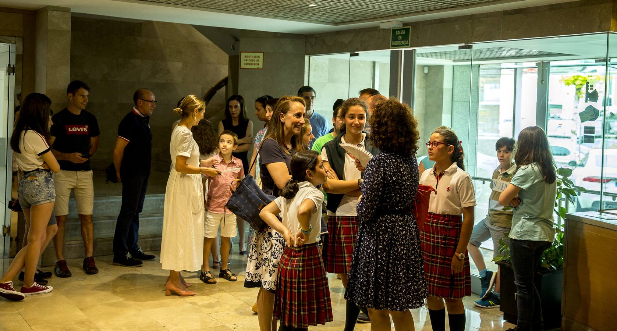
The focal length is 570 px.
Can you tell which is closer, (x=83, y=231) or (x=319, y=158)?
(x=319, y=158)

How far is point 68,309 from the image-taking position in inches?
185

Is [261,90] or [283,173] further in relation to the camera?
[261,90]

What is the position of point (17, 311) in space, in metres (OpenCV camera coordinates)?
(-2.36, 1.18, 4.63)

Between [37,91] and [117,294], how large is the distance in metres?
2.64

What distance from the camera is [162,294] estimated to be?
524cm

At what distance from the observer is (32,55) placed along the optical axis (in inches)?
252

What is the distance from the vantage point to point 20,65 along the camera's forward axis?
20.9 ft

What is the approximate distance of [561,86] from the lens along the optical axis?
4855 millimetres

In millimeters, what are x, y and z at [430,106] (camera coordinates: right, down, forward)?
(1266, -612, 5930)

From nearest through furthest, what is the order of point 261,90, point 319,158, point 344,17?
1. point 319,158
2. point 344,17
3. point 261,90

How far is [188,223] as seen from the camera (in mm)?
5004

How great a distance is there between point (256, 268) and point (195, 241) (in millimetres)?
1509

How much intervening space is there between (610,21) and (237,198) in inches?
121

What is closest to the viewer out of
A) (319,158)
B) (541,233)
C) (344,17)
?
(319,158)

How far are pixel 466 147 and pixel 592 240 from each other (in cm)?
168

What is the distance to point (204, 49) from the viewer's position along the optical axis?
37.5 feet

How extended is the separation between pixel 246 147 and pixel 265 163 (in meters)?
3.29

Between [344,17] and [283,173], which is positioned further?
[344,17]

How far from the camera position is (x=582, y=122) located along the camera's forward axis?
4723 millimetres

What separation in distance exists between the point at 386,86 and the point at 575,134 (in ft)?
7.14

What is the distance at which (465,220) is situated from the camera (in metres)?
3.63

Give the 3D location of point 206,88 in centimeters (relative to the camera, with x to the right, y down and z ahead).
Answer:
(-204, -156, 1151)
